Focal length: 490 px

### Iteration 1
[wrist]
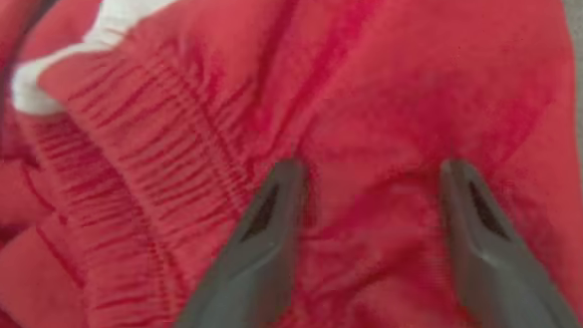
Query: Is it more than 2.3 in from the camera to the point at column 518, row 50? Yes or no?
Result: Yes

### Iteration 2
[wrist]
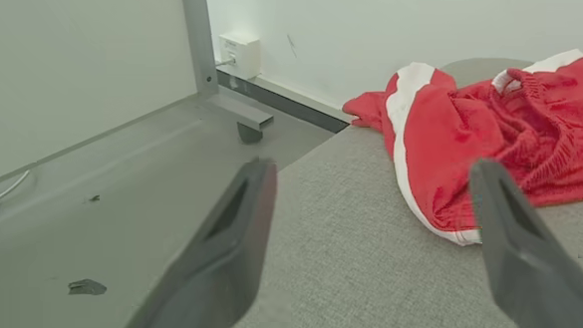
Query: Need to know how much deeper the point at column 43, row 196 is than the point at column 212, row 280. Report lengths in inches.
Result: 34

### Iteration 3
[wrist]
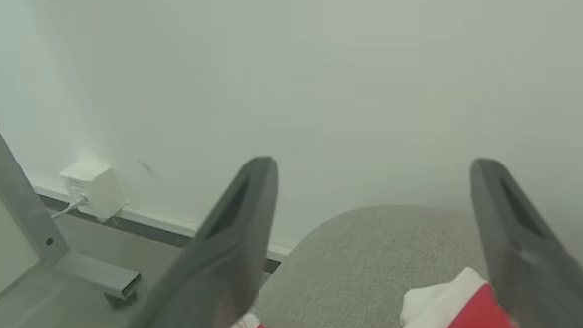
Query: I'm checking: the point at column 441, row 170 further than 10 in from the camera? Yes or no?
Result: Yes

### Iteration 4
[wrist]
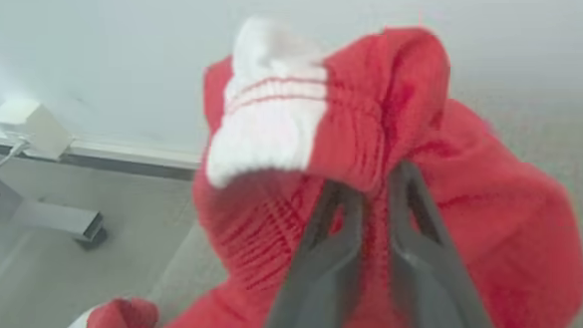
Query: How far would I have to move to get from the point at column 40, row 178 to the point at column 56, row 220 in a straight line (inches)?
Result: 9
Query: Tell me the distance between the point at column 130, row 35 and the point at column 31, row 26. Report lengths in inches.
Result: 7
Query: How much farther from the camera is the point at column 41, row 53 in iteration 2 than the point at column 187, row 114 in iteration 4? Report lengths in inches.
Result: 6

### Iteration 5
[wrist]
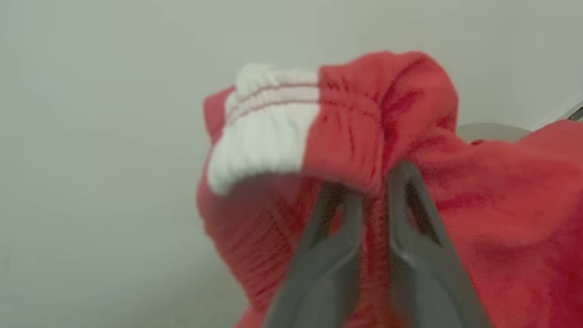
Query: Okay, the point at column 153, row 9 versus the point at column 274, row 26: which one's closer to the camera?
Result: point at column 153, row 9
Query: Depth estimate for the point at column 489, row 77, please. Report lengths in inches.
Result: 32
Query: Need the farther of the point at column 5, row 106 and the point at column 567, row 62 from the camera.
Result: point at column 567, row 62
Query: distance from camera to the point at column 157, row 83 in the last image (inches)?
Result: 18
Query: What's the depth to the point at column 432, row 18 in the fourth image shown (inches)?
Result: 15
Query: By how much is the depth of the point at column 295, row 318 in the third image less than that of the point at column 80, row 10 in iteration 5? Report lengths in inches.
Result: 3
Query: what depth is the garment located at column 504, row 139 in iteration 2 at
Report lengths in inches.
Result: 12
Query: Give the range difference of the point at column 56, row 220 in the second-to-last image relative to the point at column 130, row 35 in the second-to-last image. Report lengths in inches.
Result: 8
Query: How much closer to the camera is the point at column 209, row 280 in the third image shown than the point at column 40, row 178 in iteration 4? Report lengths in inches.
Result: 35
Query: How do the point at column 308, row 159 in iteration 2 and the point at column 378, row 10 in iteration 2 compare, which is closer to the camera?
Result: point at column 308, row 159 in iteration 2
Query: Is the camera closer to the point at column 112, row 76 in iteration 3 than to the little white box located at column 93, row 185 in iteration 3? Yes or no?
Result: Yes
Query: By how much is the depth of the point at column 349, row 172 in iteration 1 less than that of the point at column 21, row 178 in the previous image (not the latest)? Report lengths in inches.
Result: 35
